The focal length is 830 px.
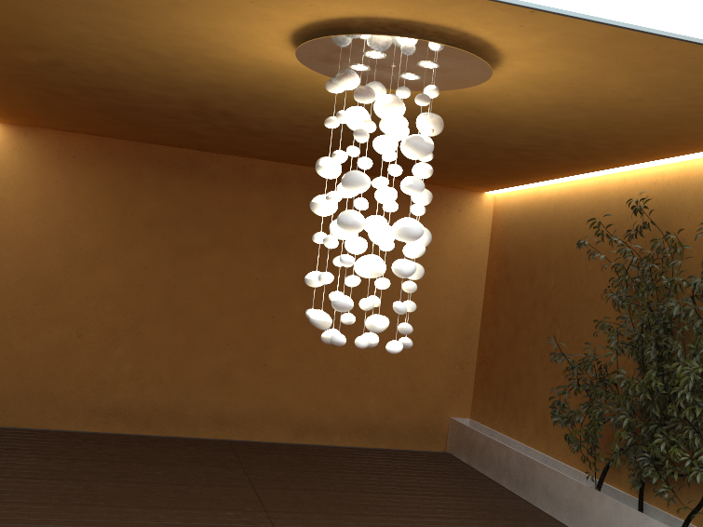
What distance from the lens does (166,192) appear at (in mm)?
8569

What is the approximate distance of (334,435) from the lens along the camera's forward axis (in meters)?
9.04

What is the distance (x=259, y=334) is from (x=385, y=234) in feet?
15.2

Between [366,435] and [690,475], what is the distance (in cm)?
447

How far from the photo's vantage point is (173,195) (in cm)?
859

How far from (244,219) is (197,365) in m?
1.62

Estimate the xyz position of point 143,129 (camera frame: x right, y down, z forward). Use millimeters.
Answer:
(-1917, -1232, 7660)

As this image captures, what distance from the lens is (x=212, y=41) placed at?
4.41 m

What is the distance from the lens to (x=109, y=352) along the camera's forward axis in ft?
27.7

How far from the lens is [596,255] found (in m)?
6.77

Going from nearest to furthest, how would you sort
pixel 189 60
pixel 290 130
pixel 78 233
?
pixel 189 60, pixel 290 130, pixel 78 233

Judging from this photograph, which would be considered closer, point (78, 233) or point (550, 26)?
point (550, 26)

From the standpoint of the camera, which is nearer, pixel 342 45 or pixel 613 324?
pixel 342 45

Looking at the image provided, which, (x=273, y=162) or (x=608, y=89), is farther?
(x=273, y=162)

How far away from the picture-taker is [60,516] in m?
5.57

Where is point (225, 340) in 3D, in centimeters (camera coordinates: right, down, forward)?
(-133, 82, 874)

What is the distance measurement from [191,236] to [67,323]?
1526mm

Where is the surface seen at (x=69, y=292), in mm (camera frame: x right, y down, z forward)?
(-2851, 297, 8333)

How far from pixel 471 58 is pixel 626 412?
3.06 metres

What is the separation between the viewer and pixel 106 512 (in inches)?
227

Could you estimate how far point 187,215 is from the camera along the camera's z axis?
8.63 m

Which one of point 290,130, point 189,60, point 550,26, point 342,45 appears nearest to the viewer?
point 550,26

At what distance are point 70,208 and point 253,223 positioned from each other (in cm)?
186
